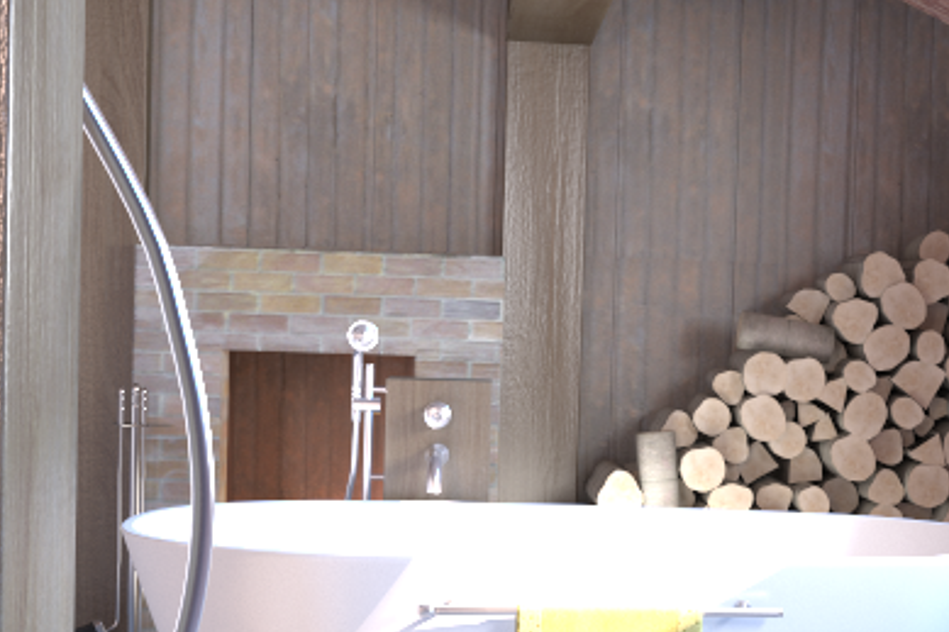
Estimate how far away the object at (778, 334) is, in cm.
665.3
